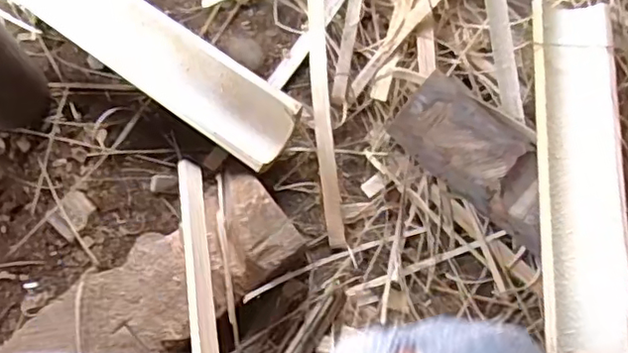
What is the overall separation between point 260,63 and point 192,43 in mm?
71

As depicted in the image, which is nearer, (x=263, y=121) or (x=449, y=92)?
(x=449, y=92)

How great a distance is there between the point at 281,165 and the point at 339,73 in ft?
0.358

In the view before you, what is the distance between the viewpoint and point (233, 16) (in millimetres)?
638

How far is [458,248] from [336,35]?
0.798 ft

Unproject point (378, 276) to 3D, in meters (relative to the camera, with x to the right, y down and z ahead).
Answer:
(0.059, 0.093, 0.567)

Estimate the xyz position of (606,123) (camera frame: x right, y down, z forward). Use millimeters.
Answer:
(244, -44, 517)

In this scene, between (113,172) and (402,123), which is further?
(113,172)

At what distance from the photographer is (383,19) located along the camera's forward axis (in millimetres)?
615

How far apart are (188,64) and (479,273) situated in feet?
1.151

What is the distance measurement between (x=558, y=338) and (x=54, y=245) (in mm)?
461

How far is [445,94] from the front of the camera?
52.6cm

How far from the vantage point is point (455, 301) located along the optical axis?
562mm

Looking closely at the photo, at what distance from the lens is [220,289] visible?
53.2 cm

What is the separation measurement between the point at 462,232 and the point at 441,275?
0.147 feet

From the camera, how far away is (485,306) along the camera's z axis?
56.4 cm

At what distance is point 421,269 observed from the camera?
0.567m

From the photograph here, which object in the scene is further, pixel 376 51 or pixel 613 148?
pixel 376 51

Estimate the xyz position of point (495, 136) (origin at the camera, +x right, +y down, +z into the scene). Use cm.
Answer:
(15.4, -3.4, 52.4)

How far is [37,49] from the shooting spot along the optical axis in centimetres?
62.8

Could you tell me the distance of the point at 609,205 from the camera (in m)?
0.498
